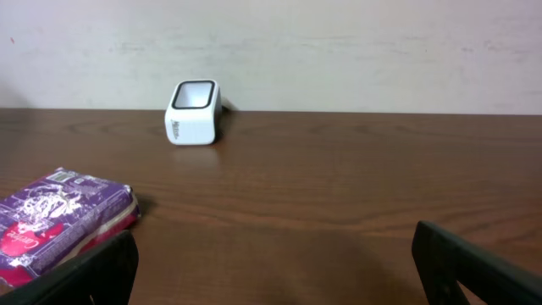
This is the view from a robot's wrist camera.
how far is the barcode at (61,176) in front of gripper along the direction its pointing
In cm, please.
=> 21.7 cm
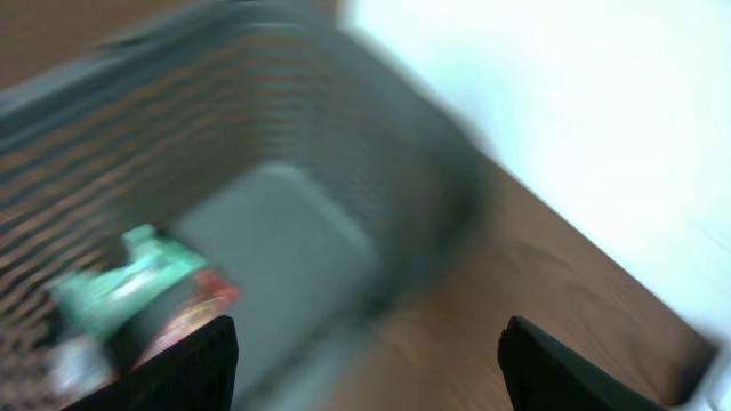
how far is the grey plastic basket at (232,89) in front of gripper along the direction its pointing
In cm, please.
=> 34.5 cm
